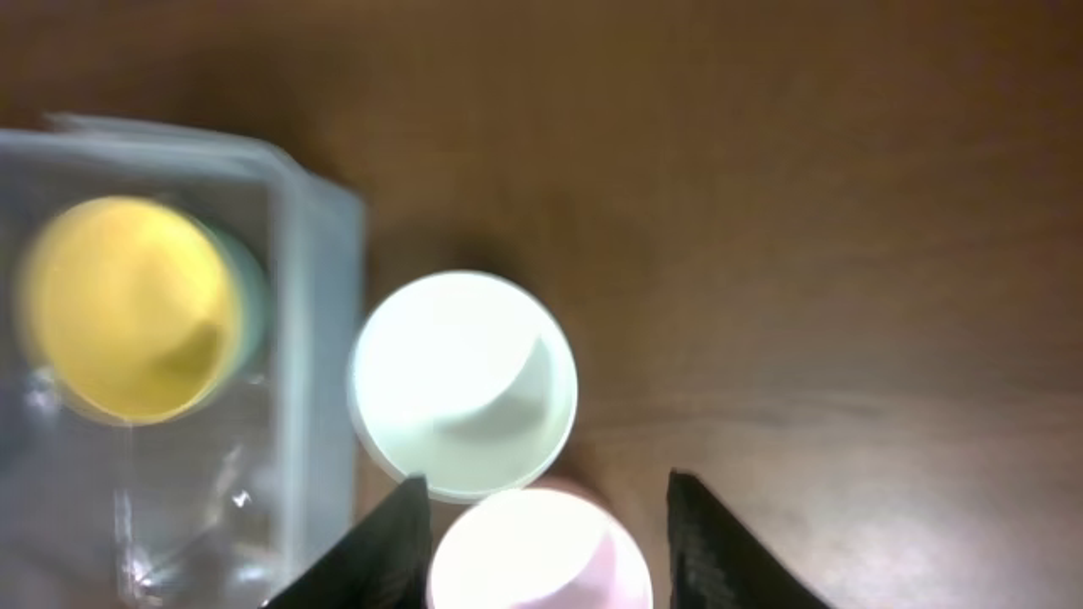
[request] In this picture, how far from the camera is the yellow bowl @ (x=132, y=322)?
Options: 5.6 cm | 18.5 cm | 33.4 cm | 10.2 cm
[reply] 33.4 cm
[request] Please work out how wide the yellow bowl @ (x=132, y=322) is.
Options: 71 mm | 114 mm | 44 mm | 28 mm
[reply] 114 mm
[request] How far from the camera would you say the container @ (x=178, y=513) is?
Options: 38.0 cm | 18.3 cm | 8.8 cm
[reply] 38.0 cm
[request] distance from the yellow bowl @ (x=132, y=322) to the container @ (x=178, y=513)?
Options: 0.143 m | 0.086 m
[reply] 0.143 m
